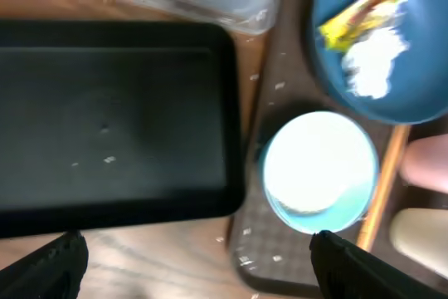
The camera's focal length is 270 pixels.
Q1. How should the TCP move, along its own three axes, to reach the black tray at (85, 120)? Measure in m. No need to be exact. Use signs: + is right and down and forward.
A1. [-0.11, 0.02, 0.19]

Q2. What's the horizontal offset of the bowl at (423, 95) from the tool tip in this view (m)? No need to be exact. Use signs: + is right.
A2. 0.26

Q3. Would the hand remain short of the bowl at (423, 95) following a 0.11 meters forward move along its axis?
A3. yes

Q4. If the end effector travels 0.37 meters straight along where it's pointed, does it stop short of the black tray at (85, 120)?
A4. no

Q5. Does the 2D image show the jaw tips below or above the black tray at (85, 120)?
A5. below

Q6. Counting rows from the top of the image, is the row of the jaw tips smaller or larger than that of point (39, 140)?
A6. larger

